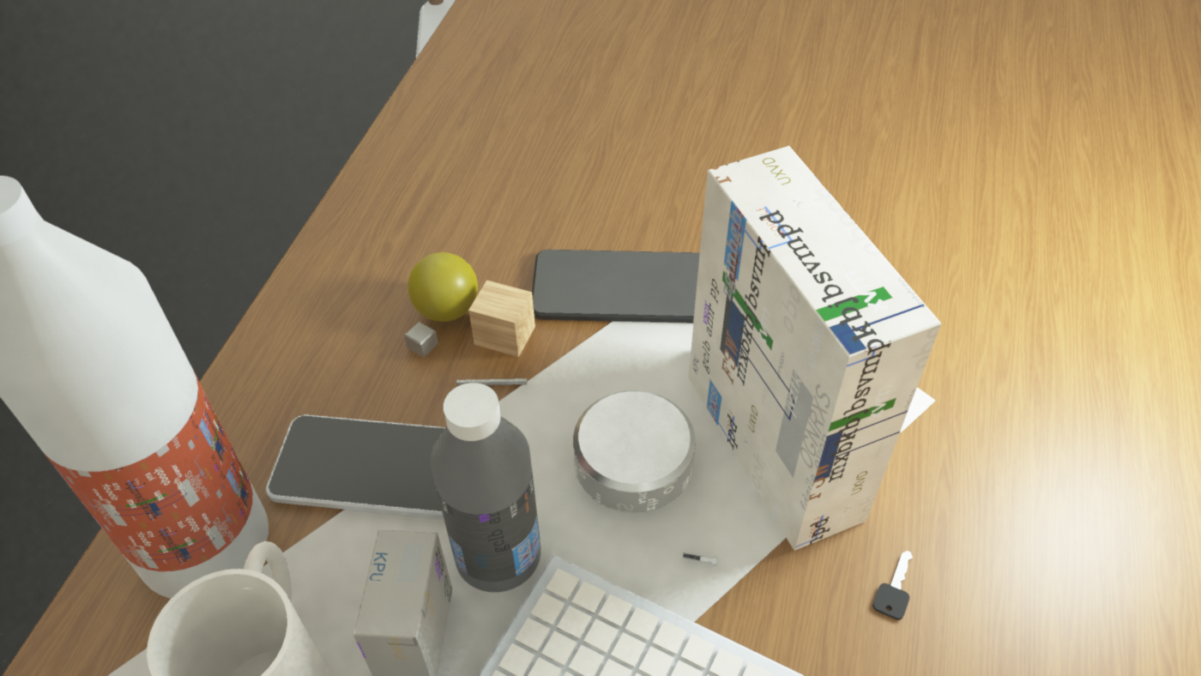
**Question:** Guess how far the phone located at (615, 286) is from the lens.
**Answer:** around 0.825 m

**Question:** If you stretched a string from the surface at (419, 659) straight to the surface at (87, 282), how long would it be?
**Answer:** around 0.274 m

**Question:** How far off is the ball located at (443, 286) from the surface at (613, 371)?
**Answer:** around 0.146 m

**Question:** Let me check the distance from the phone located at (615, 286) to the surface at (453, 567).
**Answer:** around 0.271 m

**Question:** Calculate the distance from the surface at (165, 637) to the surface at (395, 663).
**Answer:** around 0.127 m

